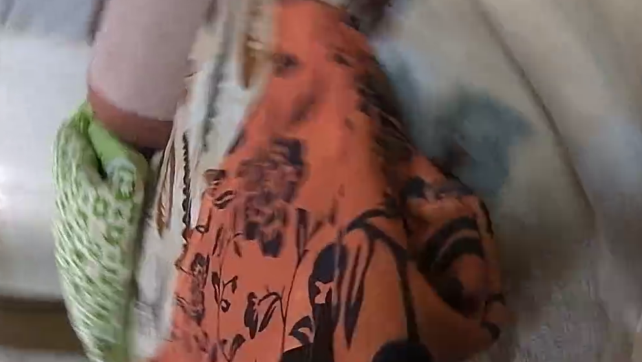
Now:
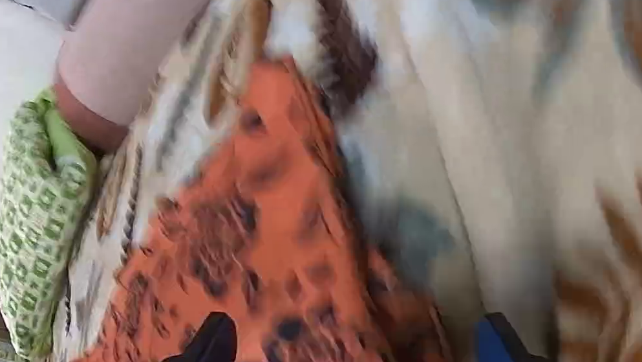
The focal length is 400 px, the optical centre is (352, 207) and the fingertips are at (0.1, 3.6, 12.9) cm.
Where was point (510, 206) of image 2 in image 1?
[591, 66]
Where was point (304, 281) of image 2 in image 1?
[349, 202]
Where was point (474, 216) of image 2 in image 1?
[550, 90]
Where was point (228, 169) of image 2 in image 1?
[267, 118]
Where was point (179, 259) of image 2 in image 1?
[231, 224]
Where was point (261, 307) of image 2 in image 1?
[310, 246]
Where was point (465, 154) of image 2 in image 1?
[524, 24]
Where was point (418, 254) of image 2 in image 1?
[490, 148]
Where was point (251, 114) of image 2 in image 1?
[282, 59]
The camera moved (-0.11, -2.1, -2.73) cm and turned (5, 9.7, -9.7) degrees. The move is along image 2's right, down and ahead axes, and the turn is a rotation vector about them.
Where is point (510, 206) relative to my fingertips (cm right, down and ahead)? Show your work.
Match in image 1: (591, 66)
Lens distortion: too large to triangulate
Estimated depth ≈ 13.2 cm
Right of the camera ≈ 5.5 cm
Down from the camera ≈ 0.0 cm
Offset = (right, down, depth) − fingertips = (5.5, 0.0, 13.2) − (0.1, 3.6, 12.9) = (5.4, -3.6, 0.3) cm
Would closing now pinch that exact spot? no
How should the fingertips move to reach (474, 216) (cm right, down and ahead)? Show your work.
Match in image 1: (550, 90)
Lens distortion: too large to triangulate
Estimated depth ≈ 14.3 cm
Right of the camera = (x − centre x) × depth ÷ focal length = (474 − 352) × 14.3 ÷ 400 = 4.4 cm
Down from the camera = (y − centre y) × depth ÷ focal length = (216 − 207) × 14.3 ÷ 400 = 0.3 cm
Offset = (right, down, depth) − fingertips = (4.4, 0.3, 14.3) − (0.1, 3.6, 12.9) = (4.3, -3.3, 1.4) cm
Would closing now pinch that exact spot? no
